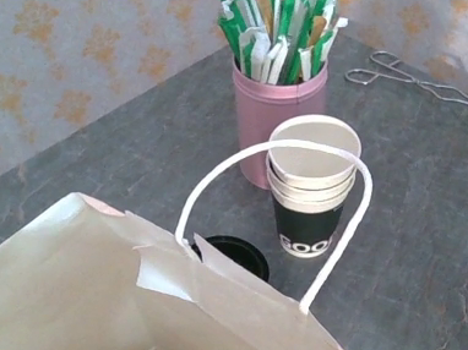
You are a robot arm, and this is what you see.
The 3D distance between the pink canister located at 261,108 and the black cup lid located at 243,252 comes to 155 mm.
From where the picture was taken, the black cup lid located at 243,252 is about 510 mm away.
